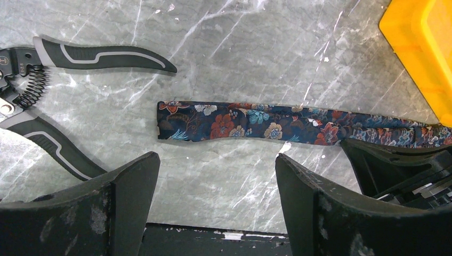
**Question:** Fingertips to the pliers: how far?
**Answer:** About 154 millimetres.

**Question:** Compute the depth of the yellow tray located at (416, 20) in camera coordinates.
**Answer:** About 269 millimetres.

**Question:** Align with the yellow tray: left or right?
**Answer:** Right.

